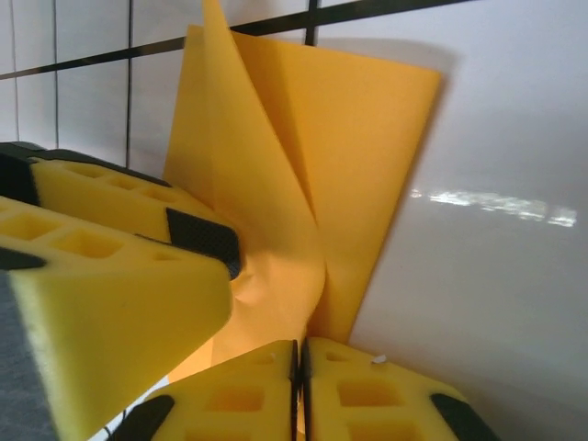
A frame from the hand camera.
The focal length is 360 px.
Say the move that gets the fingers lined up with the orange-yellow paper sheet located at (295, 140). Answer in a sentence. That's 0.2 cm left and 5.1 cm up.
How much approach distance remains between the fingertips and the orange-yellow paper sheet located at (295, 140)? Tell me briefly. Around 2.3 cm to go.
